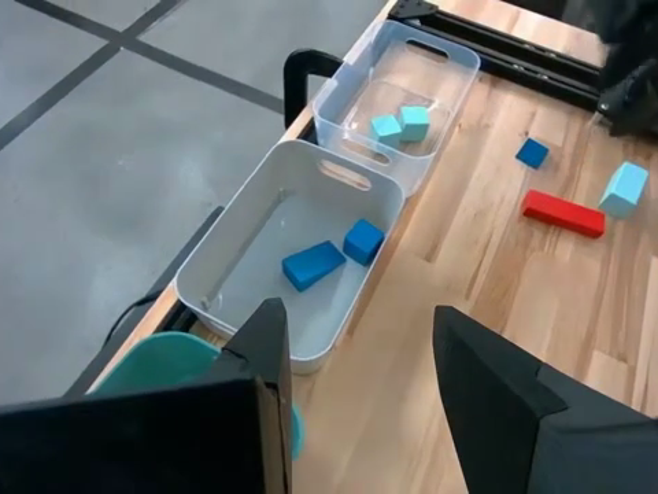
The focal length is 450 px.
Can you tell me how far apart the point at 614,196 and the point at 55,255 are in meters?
1.464

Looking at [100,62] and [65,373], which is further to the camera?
[100,62]

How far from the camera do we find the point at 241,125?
167.3 cm

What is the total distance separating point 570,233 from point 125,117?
1.640 metres

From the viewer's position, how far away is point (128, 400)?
4.4 cm

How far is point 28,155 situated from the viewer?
157.6cm

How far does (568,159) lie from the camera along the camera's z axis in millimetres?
544

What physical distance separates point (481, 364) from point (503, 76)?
63.7cm

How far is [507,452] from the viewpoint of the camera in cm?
6.6

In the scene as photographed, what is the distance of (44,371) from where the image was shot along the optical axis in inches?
47.86

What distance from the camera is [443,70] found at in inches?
23.95

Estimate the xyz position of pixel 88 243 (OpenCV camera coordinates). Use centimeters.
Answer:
(-73.9, -1.0, 141.0)

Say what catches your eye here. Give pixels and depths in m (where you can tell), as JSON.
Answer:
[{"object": "grey bin", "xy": [328, 163], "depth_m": 0.446}, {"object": "clear bin", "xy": [458, 62]}]

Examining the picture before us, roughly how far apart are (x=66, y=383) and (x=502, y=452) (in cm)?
138.1

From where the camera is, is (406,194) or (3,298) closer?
(406,194)

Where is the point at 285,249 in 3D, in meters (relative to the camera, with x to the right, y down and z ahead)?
(-0.044, 0.002, 0.465)

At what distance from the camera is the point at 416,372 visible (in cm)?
40.7
